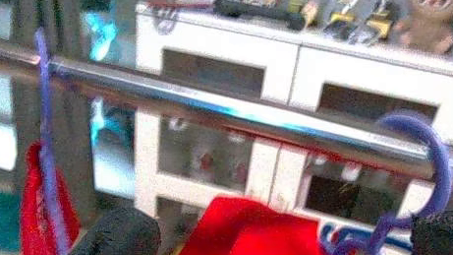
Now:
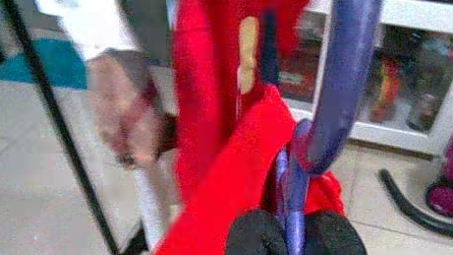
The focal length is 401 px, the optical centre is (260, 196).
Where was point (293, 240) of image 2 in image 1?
moved
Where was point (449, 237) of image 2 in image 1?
out of view
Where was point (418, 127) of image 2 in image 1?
out of view
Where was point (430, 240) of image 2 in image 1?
out of view
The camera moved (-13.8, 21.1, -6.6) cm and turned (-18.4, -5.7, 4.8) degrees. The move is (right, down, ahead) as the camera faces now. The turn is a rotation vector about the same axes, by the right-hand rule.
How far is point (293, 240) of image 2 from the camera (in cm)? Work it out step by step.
In image 1: it moved, so can't triangulate
Depth ≈ 8.1 cm
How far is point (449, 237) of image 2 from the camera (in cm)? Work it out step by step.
In image 1: out of view, so can't triangulate
Depth ≈ 111.3 cm
